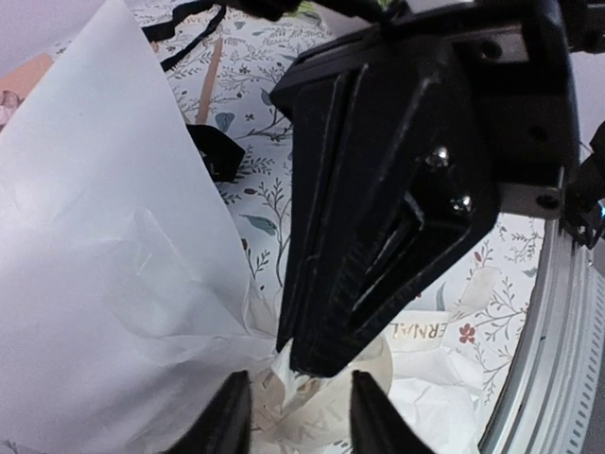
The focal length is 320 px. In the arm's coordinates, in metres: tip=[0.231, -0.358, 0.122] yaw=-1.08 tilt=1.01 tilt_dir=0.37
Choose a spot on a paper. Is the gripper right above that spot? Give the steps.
Paper: pixel (125, 270)
Spot straight below the gripper: (300, 385)
Offset right in the image: about -0.082 m
Offset up in the image: about 0.051 m
Image right, in the arm's axes = (cos(yaw), sin(yaw)) = (cos(-1.08), sin(-1.08)) = (0.471, -0.882)
Image up, in the arm's axes = (-sin(yaw), cos(yaw)) = (0.882, 0.471)
Move = offset right * image right + offset up * image up = -0.082 * (0.471, -0.882) + 0.051 * (0.882, 0.471) = (0.006, 0.096) m
Target = tip + move = (0.231, -0.358) + (0.006, 0.096) = (0.237, -0.262) m
Length of the move = sqrt(0.006^2 + 0.096^2) = 0.096 m
Lined up (within 0.02 m)? 0.096 >= 0.02, so no
